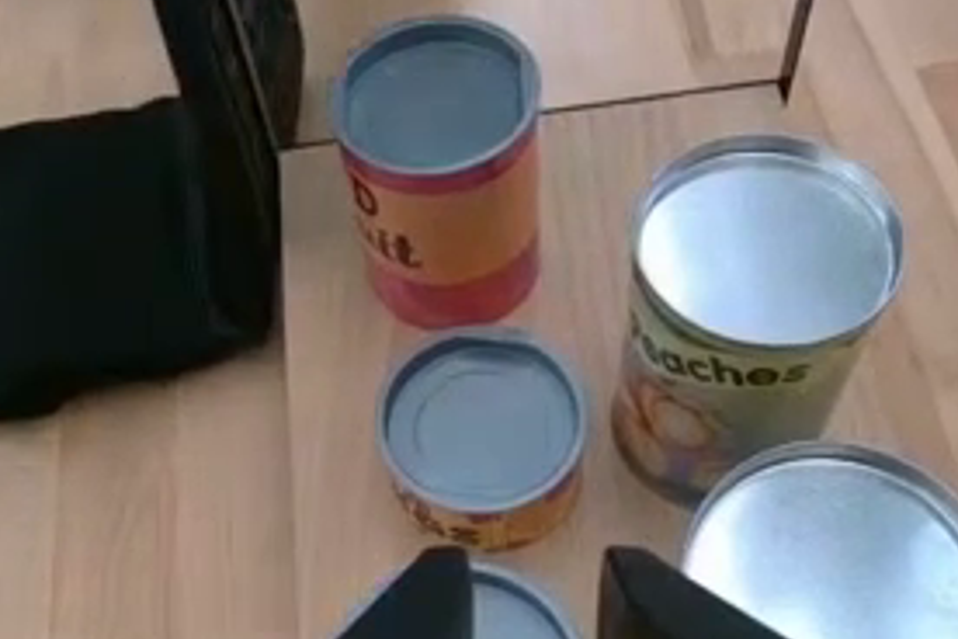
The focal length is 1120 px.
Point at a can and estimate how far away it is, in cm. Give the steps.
Location: (765, 227)
Opposite edges: (631, 306), (865, 333)
Size in pixels = sqrt((865 - 631)**2 + (333 - 306)**2) = 236 px
Real size ~ 5.7 cm
Distance from the camera = focal length * real size / size in pixels = 1120 * 5.7 / 236 = 27.1 cm
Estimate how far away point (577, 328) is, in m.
0.40
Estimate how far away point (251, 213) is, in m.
0.41
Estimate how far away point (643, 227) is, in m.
0.29
